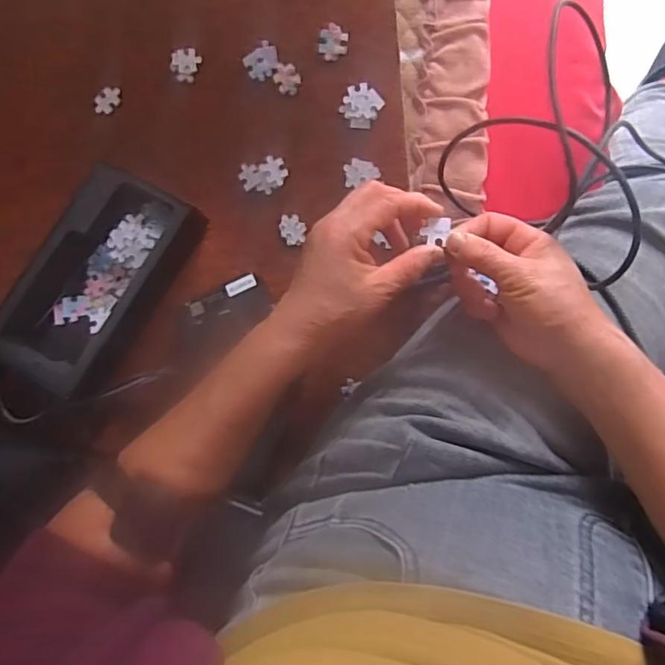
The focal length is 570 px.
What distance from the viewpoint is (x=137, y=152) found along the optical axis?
0.530 metres

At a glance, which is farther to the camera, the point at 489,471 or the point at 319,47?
the point at 319,47

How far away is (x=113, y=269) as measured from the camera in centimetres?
51.3

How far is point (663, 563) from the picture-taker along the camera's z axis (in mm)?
375

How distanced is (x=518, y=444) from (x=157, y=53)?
1.487 feet

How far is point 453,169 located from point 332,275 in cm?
17.9

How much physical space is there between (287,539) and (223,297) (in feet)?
0.641

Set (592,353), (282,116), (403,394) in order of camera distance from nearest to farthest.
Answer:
(592,353) < (403,394) < (282,116)

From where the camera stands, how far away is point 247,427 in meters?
0.390

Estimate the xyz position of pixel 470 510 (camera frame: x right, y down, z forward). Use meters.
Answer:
(0.086, 0.106, 0.365)

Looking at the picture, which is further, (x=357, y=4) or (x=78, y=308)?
(x=78, y=308)

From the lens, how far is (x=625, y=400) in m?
0.350

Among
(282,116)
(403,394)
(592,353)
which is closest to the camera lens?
(592,353)

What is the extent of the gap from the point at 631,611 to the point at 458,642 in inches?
4.09

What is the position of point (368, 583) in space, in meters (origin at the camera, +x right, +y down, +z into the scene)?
(0.021, 0.136, 0.339)

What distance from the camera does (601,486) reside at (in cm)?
40.7

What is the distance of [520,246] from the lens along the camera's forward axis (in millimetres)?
391

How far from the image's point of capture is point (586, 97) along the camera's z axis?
0.461 meters

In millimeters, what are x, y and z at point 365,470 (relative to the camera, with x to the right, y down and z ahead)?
(24, 91, 406)

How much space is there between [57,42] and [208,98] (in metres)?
0.150

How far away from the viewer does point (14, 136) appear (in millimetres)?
535

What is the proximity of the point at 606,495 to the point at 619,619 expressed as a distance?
97mm

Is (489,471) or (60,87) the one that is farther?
(60,87)
